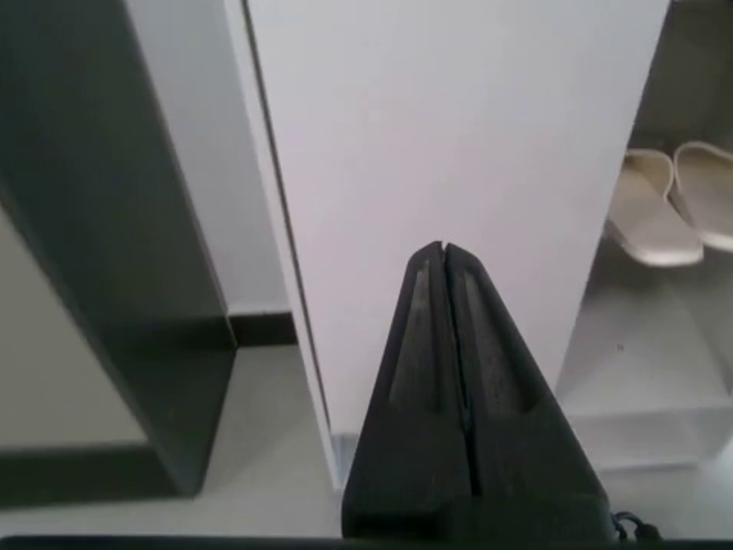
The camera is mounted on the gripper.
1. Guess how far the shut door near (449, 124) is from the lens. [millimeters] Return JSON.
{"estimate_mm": 321}
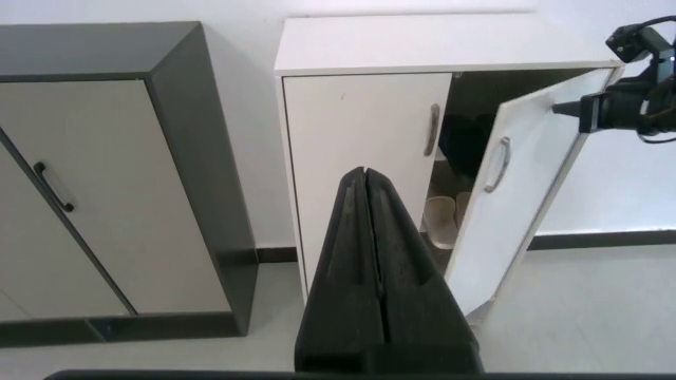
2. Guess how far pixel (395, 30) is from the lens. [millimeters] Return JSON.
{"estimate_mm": 605}
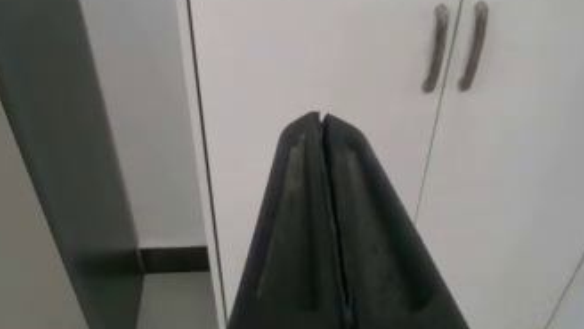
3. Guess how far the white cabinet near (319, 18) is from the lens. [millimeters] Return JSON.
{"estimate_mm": 516}
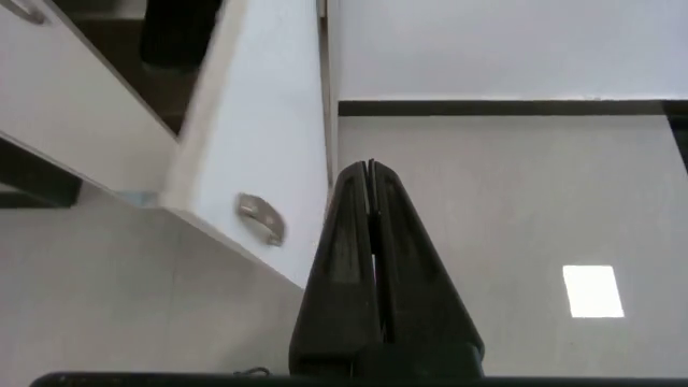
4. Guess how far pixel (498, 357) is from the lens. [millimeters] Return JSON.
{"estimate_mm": 878}
